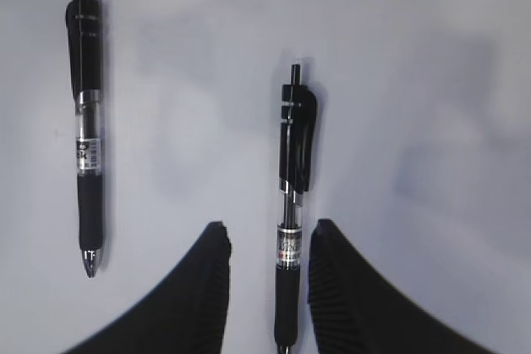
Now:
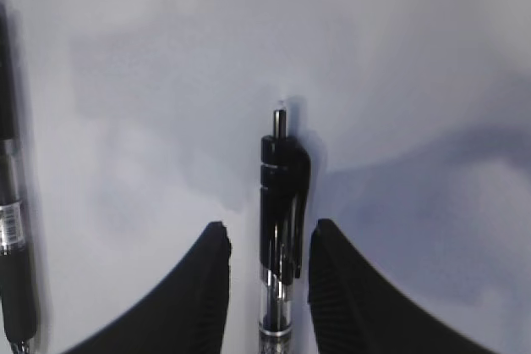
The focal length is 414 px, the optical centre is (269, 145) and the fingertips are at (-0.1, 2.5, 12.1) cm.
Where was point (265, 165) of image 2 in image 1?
[285, 104]
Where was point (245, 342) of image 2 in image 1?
[266, 245]
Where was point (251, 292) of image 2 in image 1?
[273, 203]
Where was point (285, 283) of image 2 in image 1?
[298, 192]
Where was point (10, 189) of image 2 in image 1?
[94, 128]
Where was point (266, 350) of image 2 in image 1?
[283, 244]
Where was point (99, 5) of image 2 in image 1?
out of view
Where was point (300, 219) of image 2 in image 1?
[309, 145]
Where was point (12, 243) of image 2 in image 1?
[92, 168]
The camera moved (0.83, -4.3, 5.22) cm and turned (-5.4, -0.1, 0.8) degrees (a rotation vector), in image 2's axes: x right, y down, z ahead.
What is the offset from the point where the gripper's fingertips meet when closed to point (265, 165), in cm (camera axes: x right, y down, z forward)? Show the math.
Match in image 1: (285, 104)
Lens distortion: small
With the camera's turn undone = (285, 104) rotated by (5.4, 0.1, -0.8) degrees = (285, 64)
Disparity in y = 64 - 165 = -101 px
Pixels from centre = 64 - 145 = -81 px
Depth = (focal length * move down - pixels from centre * move ahead) / disparity = (414 * (-4.3) - (-81) * 5.22) / (-101) = (-1780.2 - (-422.82)) / (-101) = -1357.38 / (-101) = 13.4 cm
Right of the camera = (x - centre x) * depth / focal length = (265 - 269) * 13.4 / 414 = -0.1 cm
Down from the camera = (y - centre y) * depth / focal length = (165 - 145) * 13.4 / 414 = 0.6 cm
Offset = (right, down, depth) - fingertips = (-0.1, 0.6, 13.4) - (-0.1, 2.5, 12.1) = (0.0, -1.9, 1.3) cm
Between the fingers? no
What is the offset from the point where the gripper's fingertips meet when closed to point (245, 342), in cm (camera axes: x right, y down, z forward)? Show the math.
Match in image 1: (266, 245)
Lens distortion: small
With the camera's turn undone = (266, 245) rotated by (5.4, 0.1, -0.8) degrees = (268, 205)
Disparity in y = 205 - 342 = -137 px
Pixels from centre = 205 - 145 = 60 px
Depth = (focal length * move down - pixels from centre * move ahead) / disparity = (414 * (-4.3) - 60 * 5.22) / (-137) = (-1780.2 - 313.2) / (-137) = -2093.4 / (-137) = 15.3 cm
Right of the camera = (x - centre x) * depth / focal length = (245 - 269) * 15.3 / 414 = -0.9 cm
Down from the camera = (y - centre y) * depth / focal length = (342 - 145) * 15.3 / 414 = 7.3 cm
Offset = (right, down, depth) - fingertips = (-0.9, 7.3, 15.3) - (-0.1, 2.5, 12.1) = (-0.8, 4.8, 3.2) cm
Between the fingers? no
